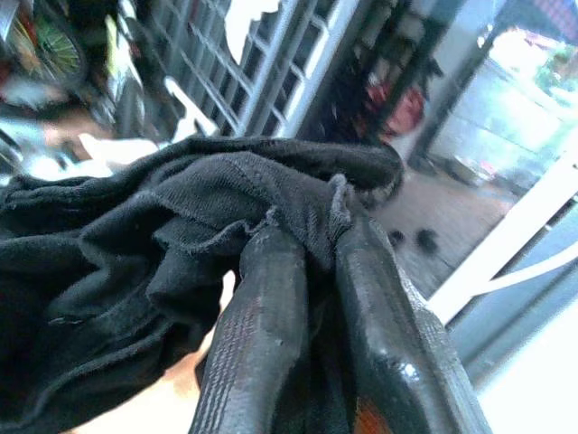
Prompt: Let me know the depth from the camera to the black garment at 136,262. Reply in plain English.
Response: From where the picture was taken, the black garment at 136,262 is about 4.5 inches away.

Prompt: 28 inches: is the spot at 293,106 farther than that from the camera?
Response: Yes

